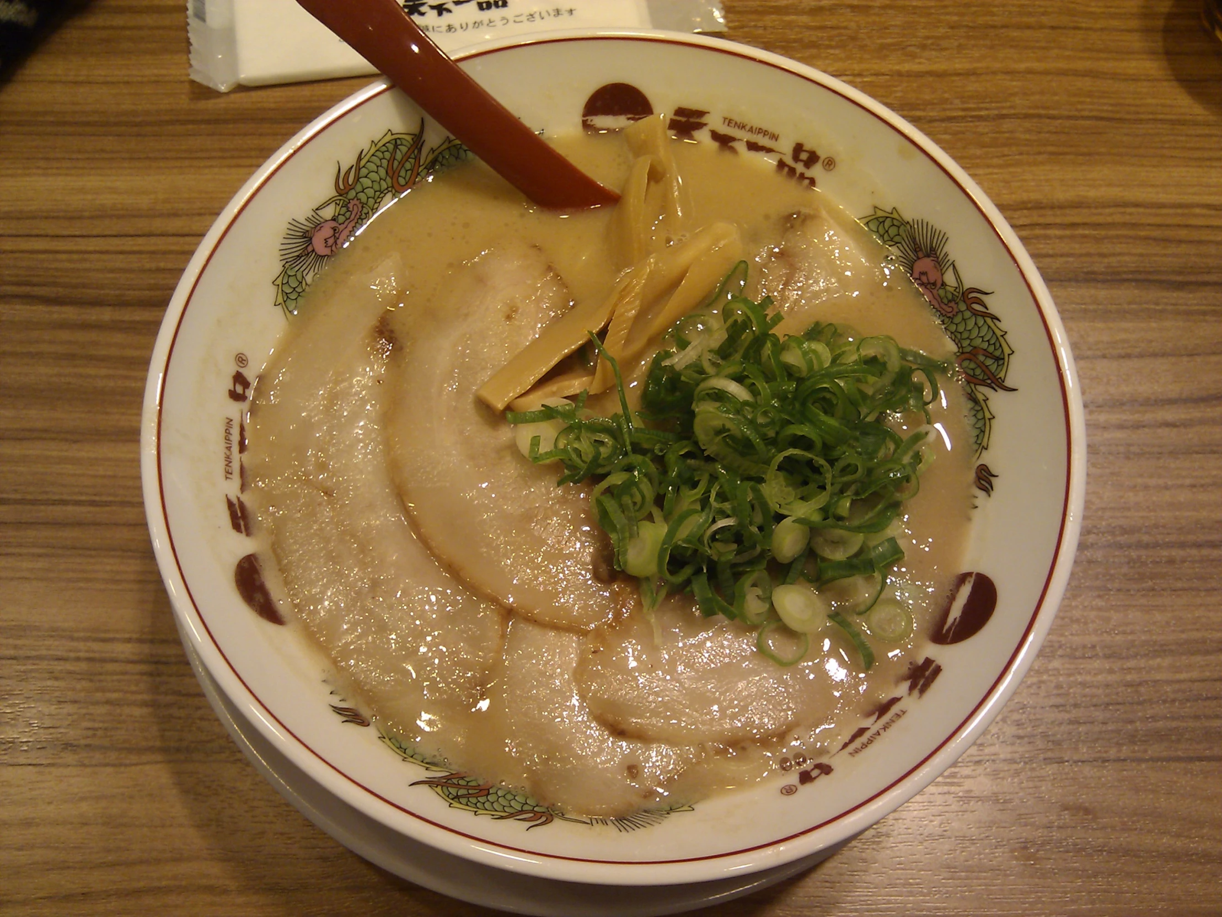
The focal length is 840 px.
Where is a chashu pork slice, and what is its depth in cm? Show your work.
Location: (362, 529)
Opposite edges: (300, 320), (432, 742)
Size in pixels = sqrt((432 - 300)^2 + (742 - 320)^2) = 442 px
True size ≈ 9.8 cm
Distance from the camera = focal length * true size / size in pixels = 840 * 9.8 / 442 = 18.6 cm
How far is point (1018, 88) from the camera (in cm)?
25.5
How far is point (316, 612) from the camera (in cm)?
18.0
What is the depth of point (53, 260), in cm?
22.6
